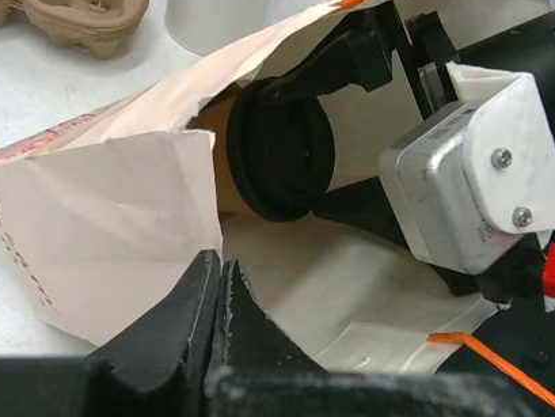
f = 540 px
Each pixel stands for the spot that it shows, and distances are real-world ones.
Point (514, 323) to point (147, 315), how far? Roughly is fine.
0.44 m
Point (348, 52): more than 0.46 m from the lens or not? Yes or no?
no
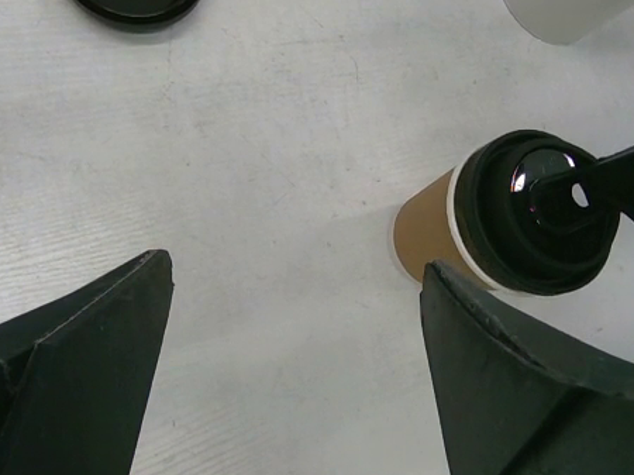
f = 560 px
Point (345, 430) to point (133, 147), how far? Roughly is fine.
0.21 m
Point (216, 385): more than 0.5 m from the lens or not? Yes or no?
no
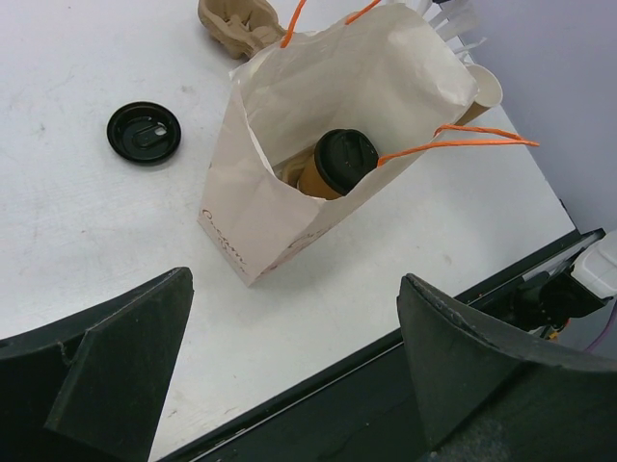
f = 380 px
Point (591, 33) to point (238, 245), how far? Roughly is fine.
0.74 m
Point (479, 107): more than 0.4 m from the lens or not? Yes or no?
yes
